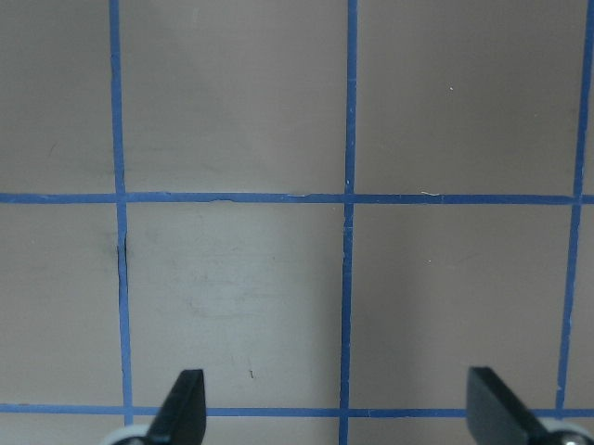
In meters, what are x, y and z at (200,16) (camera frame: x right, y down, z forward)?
(-0.101, -0.209, 0.435)

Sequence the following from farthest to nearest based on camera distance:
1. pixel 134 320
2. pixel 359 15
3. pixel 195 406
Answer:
pixel 134 320 → pixel 359 15 → pixel 195 406

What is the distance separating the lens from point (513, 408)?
0.117 m

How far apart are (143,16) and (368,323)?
0.398 metres

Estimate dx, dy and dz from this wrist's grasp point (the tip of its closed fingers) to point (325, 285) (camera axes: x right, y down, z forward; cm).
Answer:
(1.4, 1.0, 30.4)

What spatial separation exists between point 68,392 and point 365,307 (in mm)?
344

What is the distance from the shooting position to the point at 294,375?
1.558 ft

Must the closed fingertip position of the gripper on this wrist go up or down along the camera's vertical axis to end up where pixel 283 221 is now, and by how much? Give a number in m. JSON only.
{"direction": "up", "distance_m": 0.059}

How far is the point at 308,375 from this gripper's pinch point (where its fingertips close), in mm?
333

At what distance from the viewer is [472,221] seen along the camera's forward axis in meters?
0.456

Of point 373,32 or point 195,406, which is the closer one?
point 195,406

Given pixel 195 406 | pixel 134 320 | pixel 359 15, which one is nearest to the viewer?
pixel 195 406

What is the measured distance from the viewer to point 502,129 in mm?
446

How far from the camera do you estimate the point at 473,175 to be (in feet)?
1.481

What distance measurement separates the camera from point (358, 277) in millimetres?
463

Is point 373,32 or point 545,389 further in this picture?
point 545,389

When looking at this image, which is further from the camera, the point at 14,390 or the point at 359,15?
the point at 14,390

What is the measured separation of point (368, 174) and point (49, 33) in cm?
35.8

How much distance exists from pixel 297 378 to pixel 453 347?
0.175 m

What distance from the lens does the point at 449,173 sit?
45.1cm

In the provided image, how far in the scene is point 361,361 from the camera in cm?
47.3

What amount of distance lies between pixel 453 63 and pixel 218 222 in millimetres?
294

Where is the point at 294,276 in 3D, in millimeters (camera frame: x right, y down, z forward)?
(-7, 59, 463)

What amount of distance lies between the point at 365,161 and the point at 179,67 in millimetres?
215

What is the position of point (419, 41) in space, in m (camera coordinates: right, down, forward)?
(0.120, -0.184, 0.437)

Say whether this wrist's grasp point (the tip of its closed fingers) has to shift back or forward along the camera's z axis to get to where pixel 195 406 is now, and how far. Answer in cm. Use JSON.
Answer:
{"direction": "back", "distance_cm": 2.6}

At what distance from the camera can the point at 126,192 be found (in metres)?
0.454
